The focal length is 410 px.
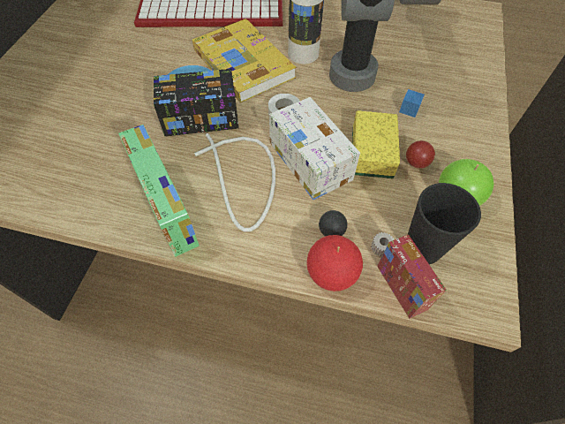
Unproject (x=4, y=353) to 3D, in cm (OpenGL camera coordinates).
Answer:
(-74.4, -38.0, -109.3)

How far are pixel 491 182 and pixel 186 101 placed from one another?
1.493ft

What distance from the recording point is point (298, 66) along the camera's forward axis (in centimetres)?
77.3

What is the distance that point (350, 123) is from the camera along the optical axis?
696mm

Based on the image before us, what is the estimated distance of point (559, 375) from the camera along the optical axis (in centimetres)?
72.0

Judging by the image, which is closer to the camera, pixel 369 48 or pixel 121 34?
pixel 369 48

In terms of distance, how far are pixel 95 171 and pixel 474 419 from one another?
1031mm

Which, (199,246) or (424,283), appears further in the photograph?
(199,246)

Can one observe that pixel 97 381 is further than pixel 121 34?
Yes

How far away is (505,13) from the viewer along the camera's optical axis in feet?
6.341

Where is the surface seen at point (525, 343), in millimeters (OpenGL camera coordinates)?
(509, -274, -853)

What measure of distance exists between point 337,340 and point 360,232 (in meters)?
0.626

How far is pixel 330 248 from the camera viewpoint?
0.497 meters

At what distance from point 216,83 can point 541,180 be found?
77.0 cm

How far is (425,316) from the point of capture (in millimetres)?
519

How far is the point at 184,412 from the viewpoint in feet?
3.350

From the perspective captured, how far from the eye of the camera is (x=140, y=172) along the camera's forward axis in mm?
528
